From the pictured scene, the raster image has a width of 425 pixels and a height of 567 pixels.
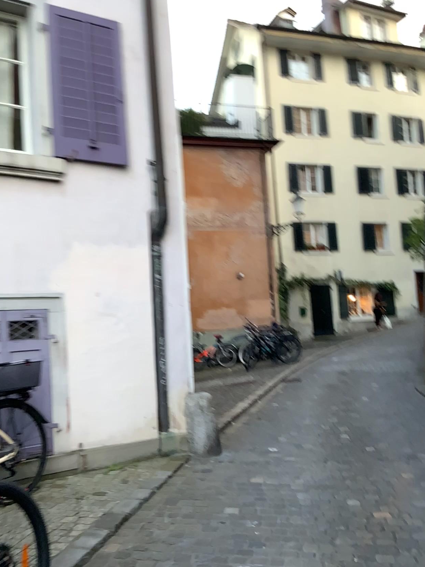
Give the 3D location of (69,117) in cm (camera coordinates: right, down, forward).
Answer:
(-122, -142, 466)

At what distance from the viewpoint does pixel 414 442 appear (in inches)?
192

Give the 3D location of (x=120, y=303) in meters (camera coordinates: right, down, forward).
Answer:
(-0.81, 0.18, 4.77)

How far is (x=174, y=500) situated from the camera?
3648 millimetres

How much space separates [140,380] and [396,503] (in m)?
2.29

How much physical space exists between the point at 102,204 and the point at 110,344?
1.24m

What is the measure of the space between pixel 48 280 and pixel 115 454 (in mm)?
1542

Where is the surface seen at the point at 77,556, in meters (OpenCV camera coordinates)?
(-0.72, 1.45, 2.86)

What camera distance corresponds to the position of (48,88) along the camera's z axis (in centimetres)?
459

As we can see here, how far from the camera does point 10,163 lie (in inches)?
170

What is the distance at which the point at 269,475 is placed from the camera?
4.12 m

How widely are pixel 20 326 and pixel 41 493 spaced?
1273mm

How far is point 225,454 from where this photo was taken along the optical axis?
4672mm

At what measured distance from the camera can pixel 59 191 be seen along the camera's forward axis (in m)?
4.58

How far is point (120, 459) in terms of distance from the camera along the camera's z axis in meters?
4.47

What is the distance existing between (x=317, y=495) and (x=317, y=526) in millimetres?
498

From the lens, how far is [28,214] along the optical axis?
173 inches

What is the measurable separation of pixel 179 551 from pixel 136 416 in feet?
6.24
